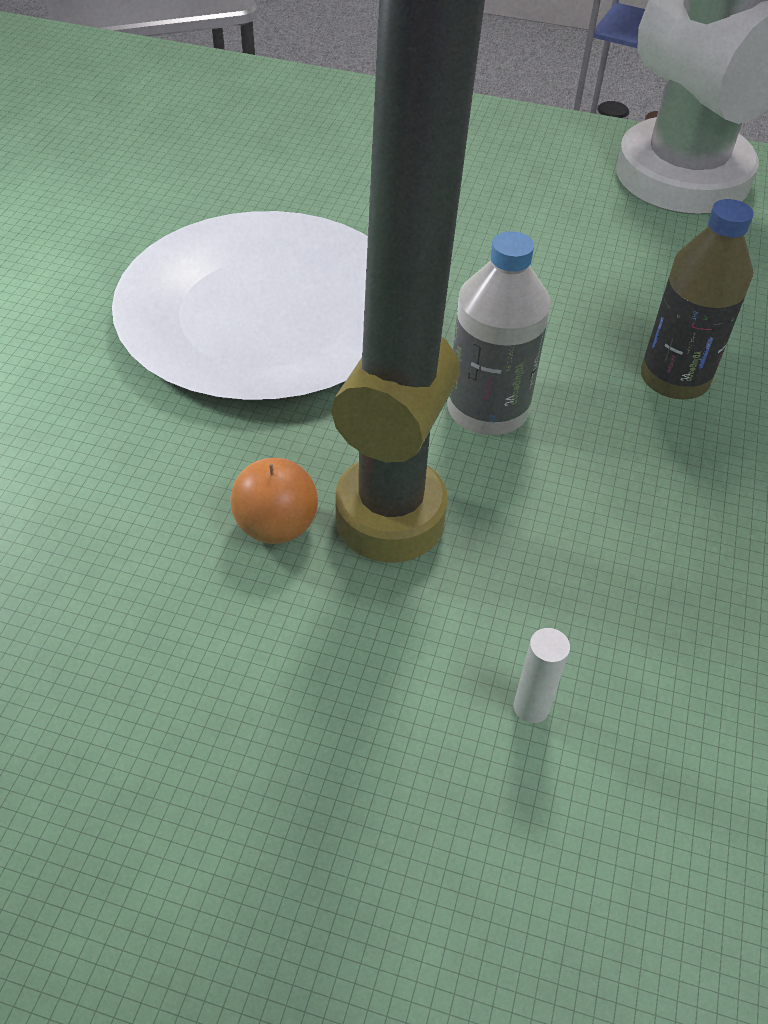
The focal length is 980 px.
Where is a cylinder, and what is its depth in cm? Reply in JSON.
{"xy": [541, 674], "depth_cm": 58.7}
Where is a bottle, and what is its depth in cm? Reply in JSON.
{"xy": [700, 305], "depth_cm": 75.7}
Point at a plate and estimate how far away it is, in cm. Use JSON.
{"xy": [247, 305], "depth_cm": 88.9}
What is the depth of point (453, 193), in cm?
50.3
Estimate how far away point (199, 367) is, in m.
0.825
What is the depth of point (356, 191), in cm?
101.9
